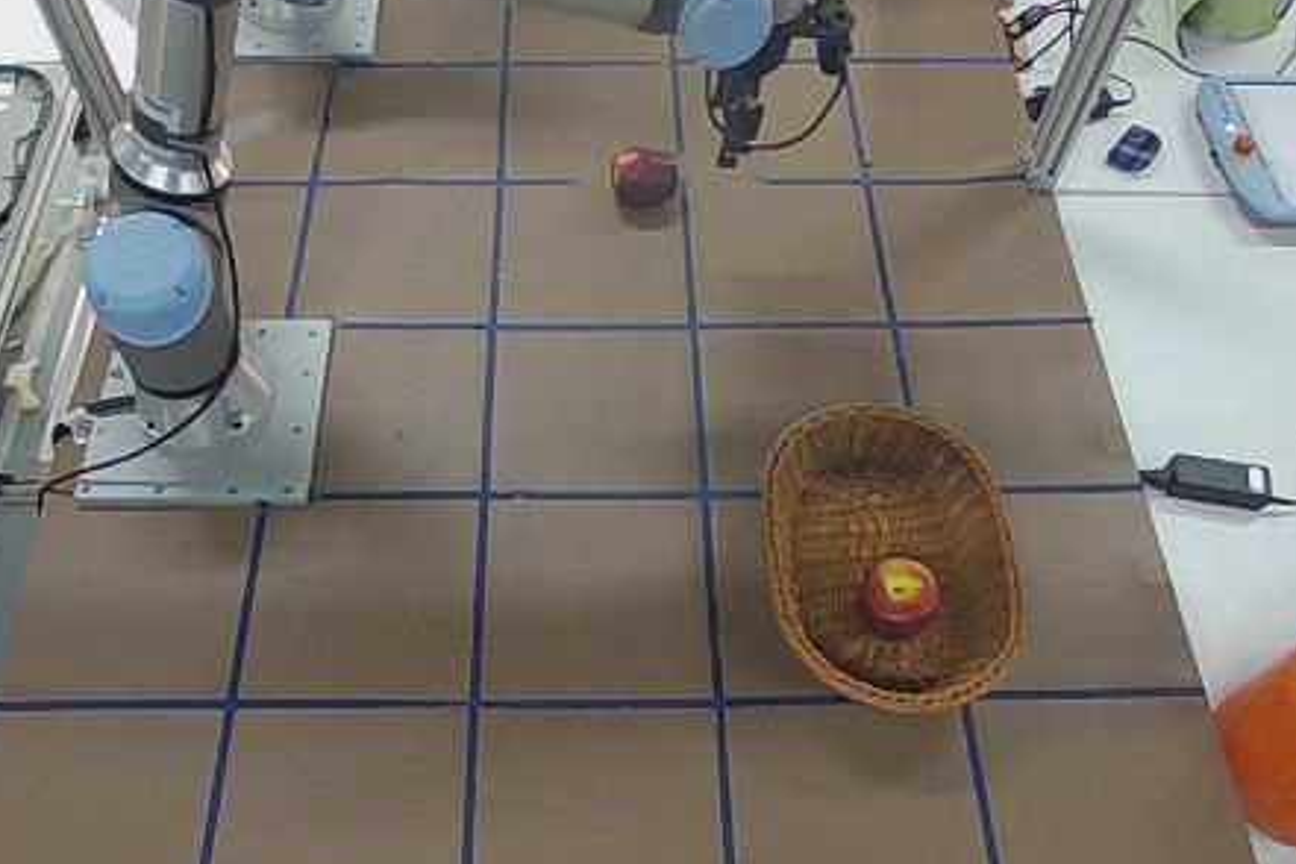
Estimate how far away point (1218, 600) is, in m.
1.20
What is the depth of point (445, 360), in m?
1.27
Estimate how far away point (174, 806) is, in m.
1.01
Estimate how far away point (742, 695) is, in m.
1.06
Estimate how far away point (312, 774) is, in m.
1.03
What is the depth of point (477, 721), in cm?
105.3
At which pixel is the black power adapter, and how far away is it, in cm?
(1191, 477), 125.9 cm
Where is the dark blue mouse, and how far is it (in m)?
(1138, 148), 1.520 m
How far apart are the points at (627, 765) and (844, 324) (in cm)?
60.7
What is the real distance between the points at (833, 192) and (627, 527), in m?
0.57
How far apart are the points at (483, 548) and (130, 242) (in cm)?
45.2
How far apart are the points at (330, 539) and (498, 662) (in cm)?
23.3
